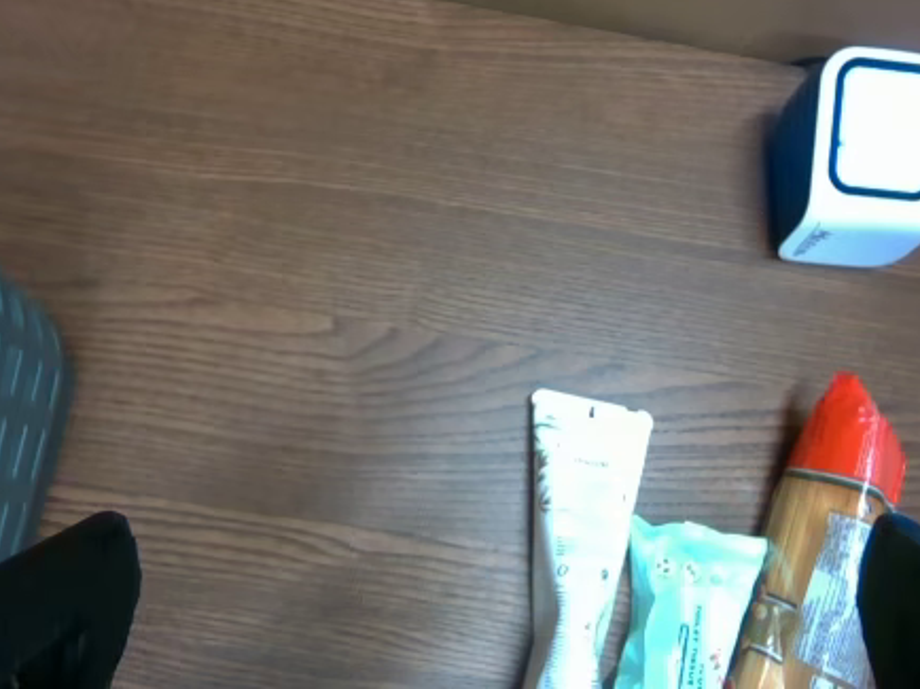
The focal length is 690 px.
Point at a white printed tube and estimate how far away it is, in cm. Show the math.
Location: (592, 435)
Endpoints: (533, 539), (628, 542)
Size in pixels = sqrt((628 - 533)^2 + (542 - 539)^2) = 95 px
Actual size ≈ 5.5 cm
Distance from the camera = focal length * actual size / size in pixels = 690 * 5.5 / 95 = 39.9 cm
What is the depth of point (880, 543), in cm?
9.0
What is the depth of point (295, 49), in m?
0.491
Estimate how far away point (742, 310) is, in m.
0.467
